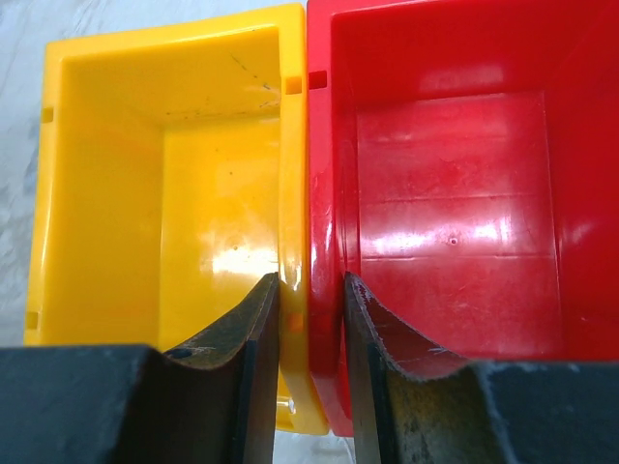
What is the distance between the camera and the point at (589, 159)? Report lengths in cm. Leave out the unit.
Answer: 16.1
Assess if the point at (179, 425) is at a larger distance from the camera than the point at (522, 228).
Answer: No.
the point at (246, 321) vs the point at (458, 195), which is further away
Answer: point at (458, 195)
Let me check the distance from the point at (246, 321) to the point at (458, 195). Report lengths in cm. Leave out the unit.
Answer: 14.3
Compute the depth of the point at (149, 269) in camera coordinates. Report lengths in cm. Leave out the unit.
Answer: 21.4
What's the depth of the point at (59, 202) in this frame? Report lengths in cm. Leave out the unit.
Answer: 16.3
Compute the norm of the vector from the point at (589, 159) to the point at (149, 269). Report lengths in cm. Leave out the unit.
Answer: 22.4
